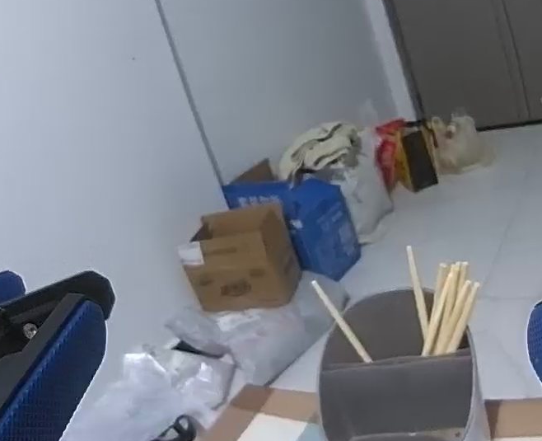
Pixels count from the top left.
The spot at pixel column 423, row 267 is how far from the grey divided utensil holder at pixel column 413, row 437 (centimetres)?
124.7 cm
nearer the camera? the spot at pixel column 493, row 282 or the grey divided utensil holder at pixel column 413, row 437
the grey divided utensil holder at pixel column 413, row 437
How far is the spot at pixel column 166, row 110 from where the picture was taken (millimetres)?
1419 mm
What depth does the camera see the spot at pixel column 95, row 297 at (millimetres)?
171 mm
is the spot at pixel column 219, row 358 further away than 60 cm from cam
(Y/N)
Y
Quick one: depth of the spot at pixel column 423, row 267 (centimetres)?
149.0 cm
